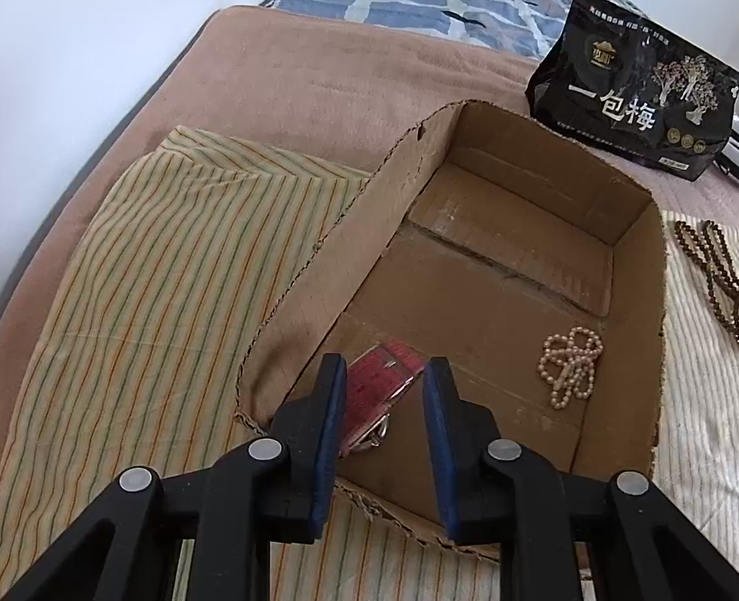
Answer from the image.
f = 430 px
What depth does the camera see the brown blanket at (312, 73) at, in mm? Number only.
380
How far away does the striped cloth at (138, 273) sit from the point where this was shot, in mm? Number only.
232
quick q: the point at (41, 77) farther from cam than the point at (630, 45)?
no
